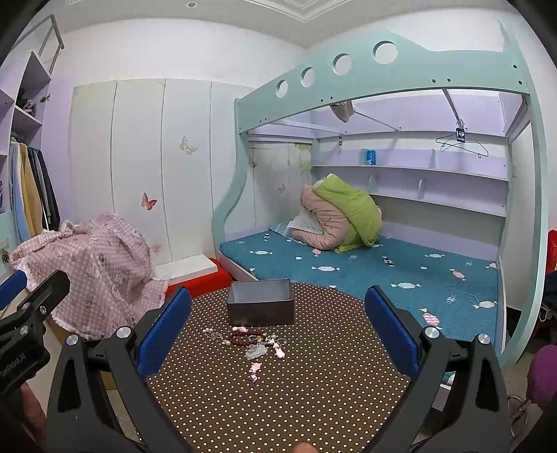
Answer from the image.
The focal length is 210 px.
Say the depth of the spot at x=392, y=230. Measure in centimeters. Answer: 168.2 centimeters
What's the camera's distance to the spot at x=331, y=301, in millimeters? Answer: 516 millimeters
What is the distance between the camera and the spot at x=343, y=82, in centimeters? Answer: 79.3 centimeters
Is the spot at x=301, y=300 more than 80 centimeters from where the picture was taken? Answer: nope
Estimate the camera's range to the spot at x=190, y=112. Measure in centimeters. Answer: 139.7 centimeters
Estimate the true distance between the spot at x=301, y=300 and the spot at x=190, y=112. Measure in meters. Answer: 1.566 meters
